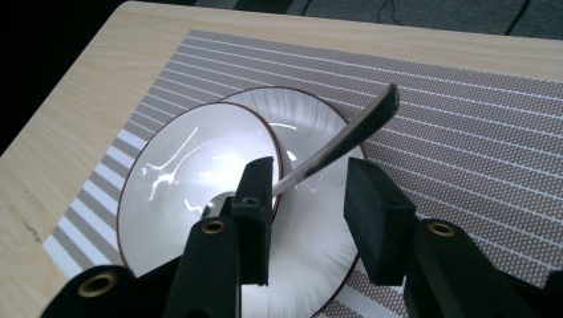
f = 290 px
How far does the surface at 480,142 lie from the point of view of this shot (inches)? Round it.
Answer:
7 in, roughly.
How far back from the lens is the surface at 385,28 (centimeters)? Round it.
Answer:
The surface at 385,28 sits about 25 cm away.
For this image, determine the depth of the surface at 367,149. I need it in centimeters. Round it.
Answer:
Roughly 21 cm from the viewpoint.
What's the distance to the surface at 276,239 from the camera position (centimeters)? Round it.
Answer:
Somewhere near 20 cm.
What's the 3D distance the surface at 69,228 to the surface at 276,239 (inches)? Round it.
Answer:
Roughly 10 in.
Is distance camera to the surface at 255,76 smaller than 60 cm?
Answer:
yes
